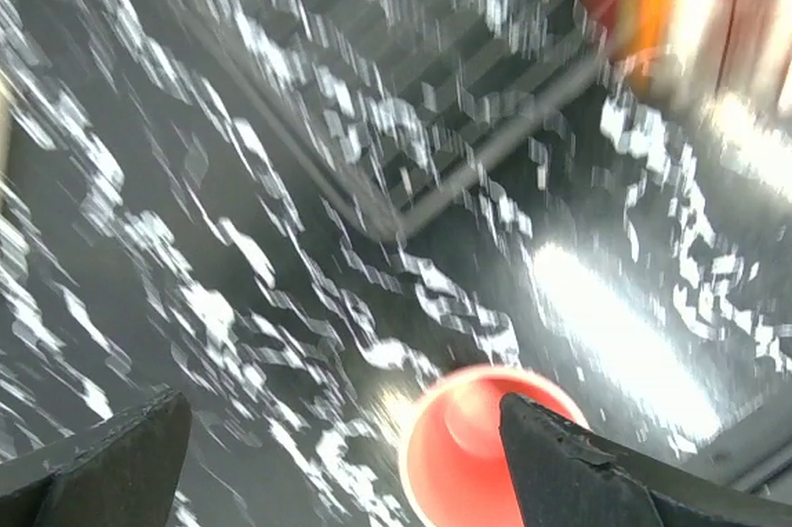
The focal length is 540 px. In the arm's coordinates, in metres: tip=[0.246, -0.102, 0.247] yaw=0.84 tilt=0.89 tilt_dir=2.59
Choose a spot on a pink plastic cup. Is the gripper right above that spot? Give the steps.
Pink plastic cup: at (461, 469)
Where the gripper would land: (422, 360)
Offset right in the picture ≈ 0.028 m
Offset up in the picture ≈ -0.066 m
Picture right, in the arm's axes = (cos(yaw), sin(yaw)) = (cos(0.84), sin(0.84)) = (0.667, 0.745)
Picture up, in the arm's axes = (-sin(yaw), cos(yaw)) = (-0.745, 0.667)
Move = offset right × picture right + offset up × picture up = 0.028 × (0.667, 0.745) + (-0.066) × (-0.745, 0.667) = (0.068, -0.023) m
Target = tip + move = (0.246, -0.102) + (0.068, -0.023) = (0.314, -0.125) m
Length of the move = √(0.068² + (-0.023)²) = 0.072 m
Lined up (within 0.02 m)? 0.072 ≥ 0.02, so no
